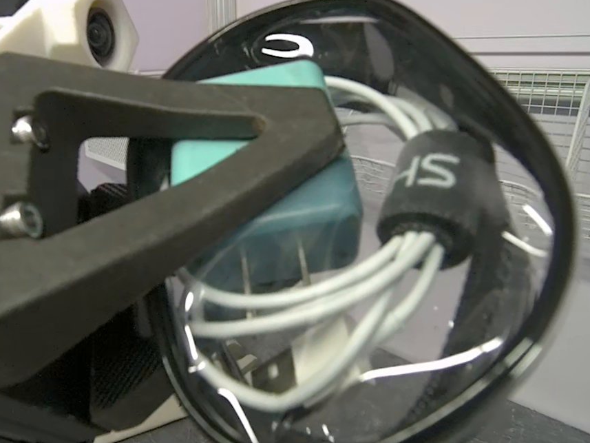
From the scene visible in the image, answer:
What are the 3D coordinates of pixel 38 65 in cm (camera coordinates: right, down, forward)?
(-5.3, -3.0, 8.8)

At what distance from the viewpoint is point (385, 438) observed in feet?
0.24

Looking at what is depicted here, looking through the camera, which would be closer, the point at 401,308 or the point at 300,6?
the point at 401,308

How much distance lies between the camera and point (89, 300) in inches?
2.89

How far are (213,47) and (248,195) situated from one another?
48 mm

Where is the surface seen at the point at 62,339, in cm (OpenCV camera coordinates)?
(-3.9, 1.8, 7.4)

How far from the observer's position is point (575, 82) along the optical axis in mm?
539

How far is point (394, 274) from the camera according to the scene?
0.08 meters

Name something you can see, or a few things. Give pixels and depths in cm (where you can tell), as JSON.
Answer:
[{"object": "packed cable", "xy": [295, 300]}, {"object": "packed adapter", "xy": [302, 220], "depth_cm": 8.8}]

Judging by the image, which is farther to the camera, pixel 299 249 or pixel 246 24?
pixel 246 24

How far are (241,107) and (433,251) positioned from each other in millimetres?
45

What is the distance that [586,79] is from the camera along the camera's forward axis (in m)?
0.53

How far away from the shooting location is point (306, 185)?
91mm

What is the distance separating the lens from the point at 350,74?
0.367 feet

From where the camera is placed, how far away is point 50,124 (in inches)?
3.42

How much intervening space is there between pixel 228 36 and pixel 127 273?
0.06 metres

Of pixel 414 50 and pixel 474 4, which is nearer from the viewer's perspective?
pixel 414 50

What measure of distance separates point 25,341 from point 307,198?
0.05 metres
